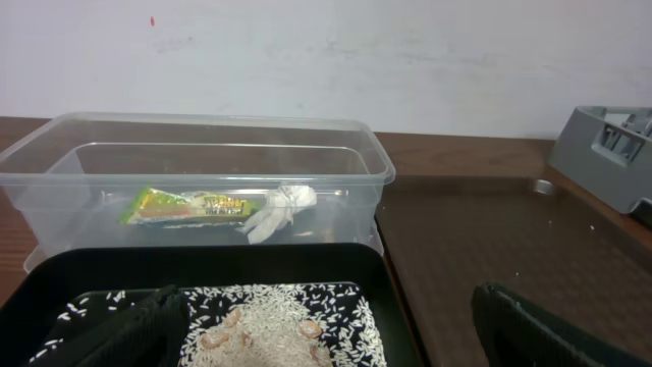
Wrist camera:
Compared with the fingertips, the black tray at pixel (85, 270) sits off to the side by 19.4 cm left.
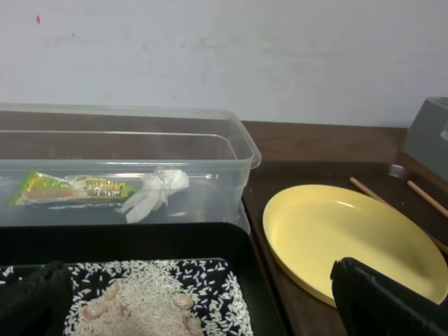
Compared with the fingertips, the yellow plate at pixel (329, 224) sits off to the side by 15.5 cm right.
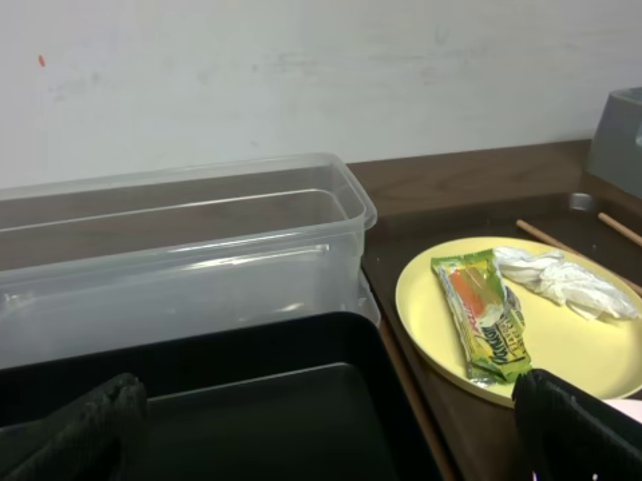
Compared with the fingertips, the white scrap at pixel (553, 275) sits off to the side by 17.7 cm right.
